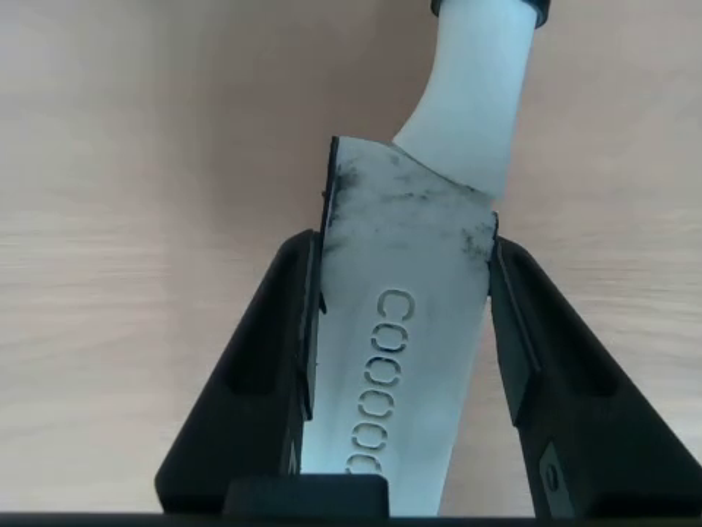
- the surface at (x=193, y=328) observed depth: 6.8 inches.
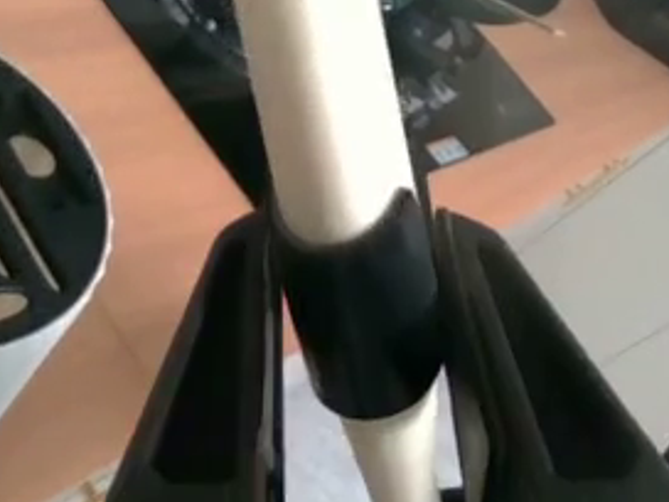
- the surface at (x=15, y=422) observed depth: 15.5 inches.
